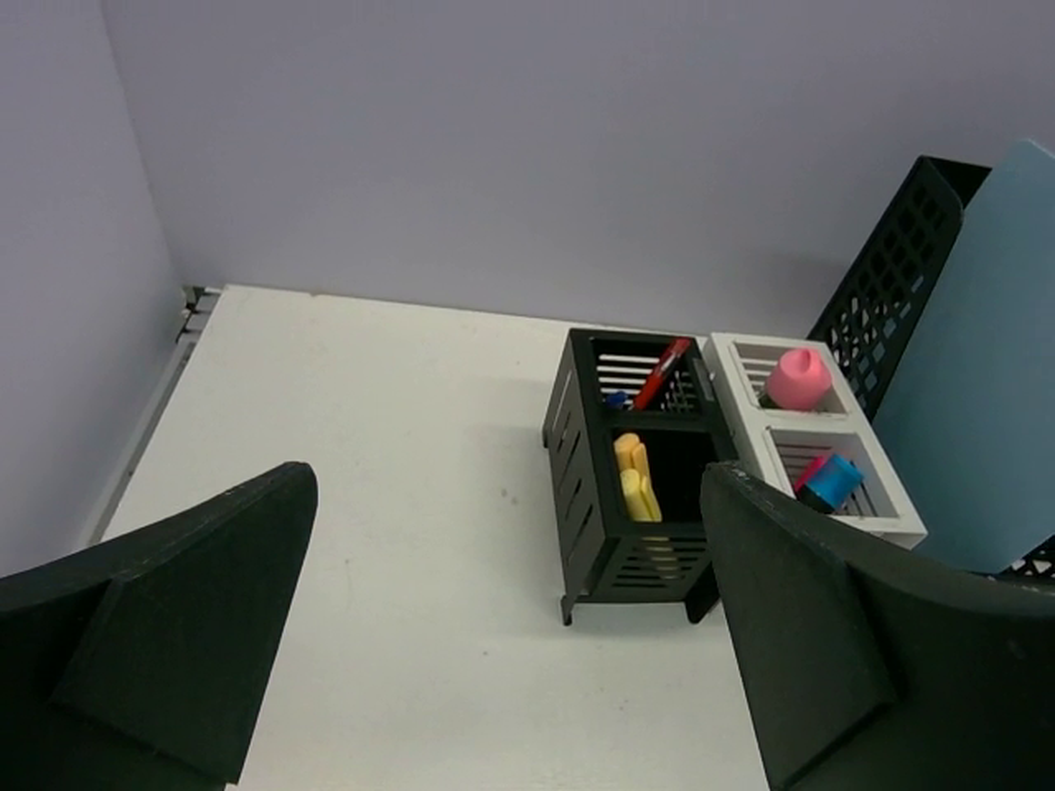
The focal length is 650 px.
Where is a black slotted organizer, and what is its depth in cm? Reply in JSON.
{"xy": [617, 559], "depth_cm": 41.5}
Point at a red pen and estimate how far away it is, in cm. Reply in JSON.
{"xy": [679, 346], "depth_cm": 50.2}
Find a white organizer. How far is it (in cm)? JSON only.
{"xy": [778, 440], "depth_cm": 47.4}
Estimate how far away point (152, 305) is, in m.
0.602
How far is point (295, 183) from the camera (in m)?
0.584
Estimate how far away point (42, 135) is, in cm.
42.3
